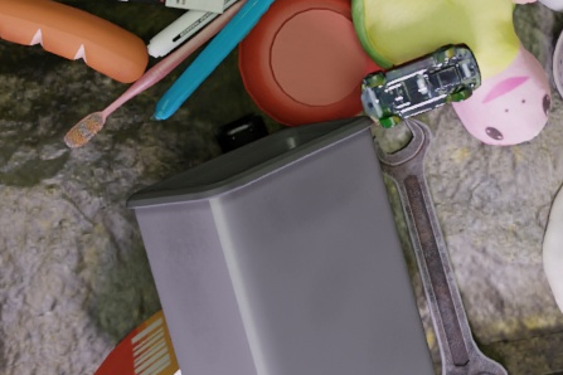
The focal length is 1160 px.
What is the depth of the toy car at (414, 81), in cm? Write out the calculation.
Endpoints: (362, 107), (477, 64)
Real span: about 9.1 cm
Span in the image = sqrt((477 - 362)^2 + (107 - 64)^2) = 123 px
Distance = focal length * real span / span in the image = 1160 * 9.1 / 123 = 85.8 cm
